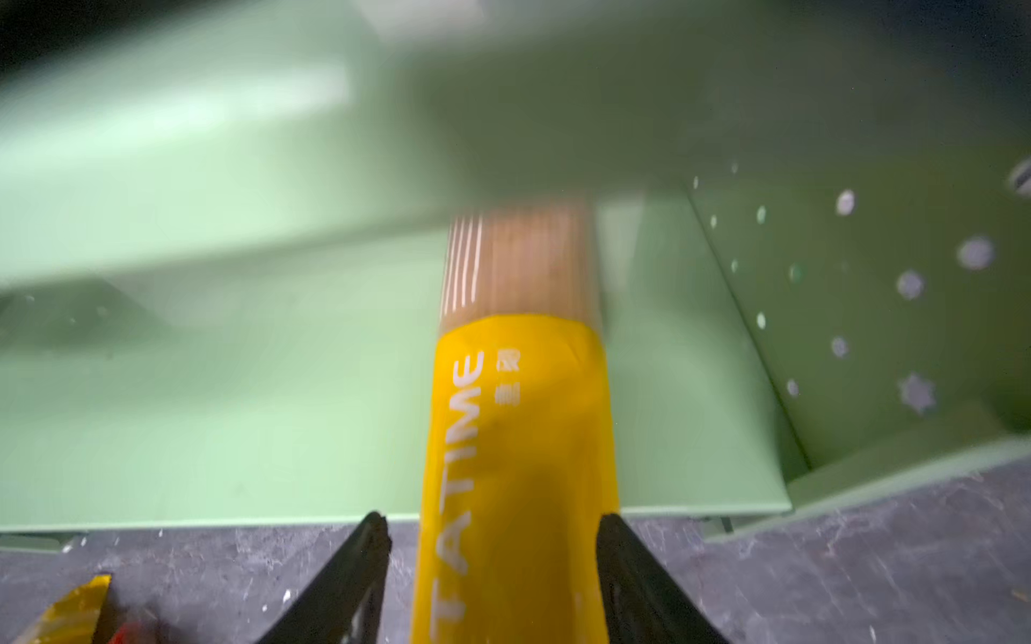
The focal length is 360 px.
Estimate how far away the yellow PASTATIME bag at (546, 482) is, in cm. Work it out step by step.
Real span ≈ 6.8 cm
Edge pixels: (425, 474), (616, 488)
Span in the image = √((616 − 425)² + (488 − 474)²) = 192 px
Depth = focal length × real span ÷ span in the image = 360 × 6.8 ÷ 192 = 12.8 cm
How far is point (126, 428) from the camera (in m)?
0.198
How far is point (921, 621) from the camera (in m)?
0.198
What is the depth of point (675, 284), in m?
0.187
